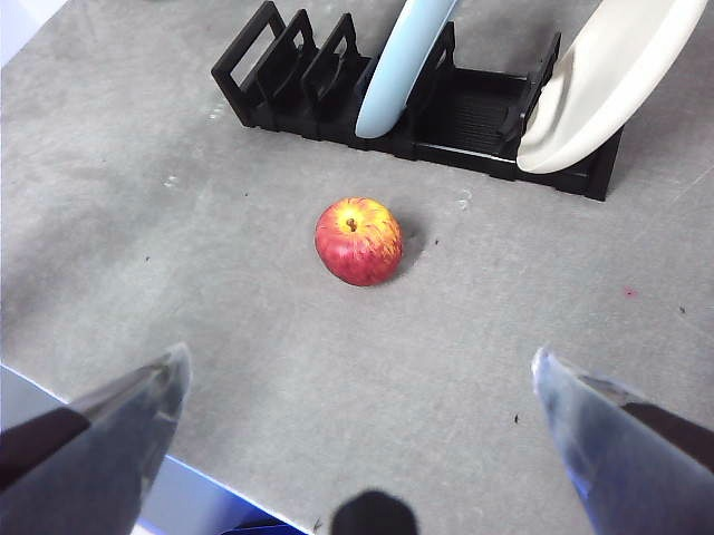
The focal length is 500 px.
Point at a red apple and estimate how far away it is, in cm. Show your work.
Pixel: (358, 240)
Edges: (359, 197), (359, 285)
Apparent size = 285 - 197 = 88 px
True size ≈ 7.4 cm
Distance = focal length * true size / apparent size = 500 * 7.4 / 88 = 42.0 cm
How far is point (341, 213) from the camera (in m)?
0.41
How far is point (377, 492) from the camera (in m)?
0.37
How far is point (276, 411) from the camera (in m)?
0.41
